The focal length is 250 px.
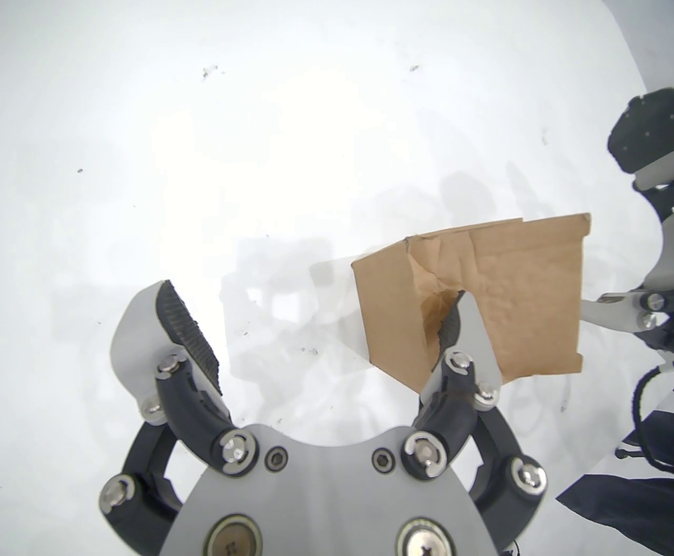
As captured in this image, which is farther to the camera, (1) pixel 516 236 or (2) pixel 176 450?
(2) pixel 176 450

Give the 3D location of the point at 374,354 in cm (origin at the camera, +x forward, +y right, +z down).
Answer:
(18.5, 3.5, 5.2)

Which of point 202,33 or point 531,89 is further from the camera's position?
point 531,89

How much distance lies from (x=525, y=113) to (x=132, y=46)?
0.357m

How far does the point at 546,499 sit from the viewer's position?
0.236m

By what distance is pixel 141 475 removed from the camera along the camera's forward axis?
64mm

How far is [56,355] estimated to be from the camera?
5.83 inches

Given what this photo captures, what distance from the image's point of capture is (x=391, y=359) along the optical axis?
16.2 cm

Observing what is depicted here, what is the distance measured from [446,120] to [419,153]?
0.047 meters

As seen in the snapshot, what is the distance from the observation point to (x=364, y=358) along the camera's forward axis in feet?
0.642

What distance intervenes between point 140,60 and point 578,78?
1.527ft

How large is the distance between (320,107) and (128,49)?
0.145 meters

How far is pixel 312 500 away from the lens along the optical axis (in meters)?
0.047

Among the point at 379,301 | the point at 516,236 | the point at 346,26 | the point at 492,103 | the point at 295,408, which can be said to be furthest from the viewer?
the point at 492,103

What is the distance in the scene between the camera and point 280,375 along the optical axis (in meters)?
0.181

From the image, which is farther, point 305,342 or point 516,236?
point 305,342

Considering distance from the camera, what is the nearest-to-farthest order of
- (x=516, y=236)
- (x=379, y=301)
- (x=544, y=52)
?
(x=516, y=236) → (x=379, y=301) → (x=544, y=52)

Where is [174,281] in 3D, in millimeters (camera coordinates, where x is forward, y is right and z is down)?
(167, -103, -1)

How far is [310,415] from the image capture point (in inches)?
7.26

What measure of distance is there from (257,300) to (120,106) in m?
0.164

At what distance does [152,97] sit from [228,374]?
0.661 feet

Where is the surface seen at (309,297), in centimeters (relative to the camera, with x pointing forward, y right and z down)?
(18.8, -1.3, 1.0)

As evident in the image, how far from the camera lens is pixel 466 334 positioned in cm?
9.9
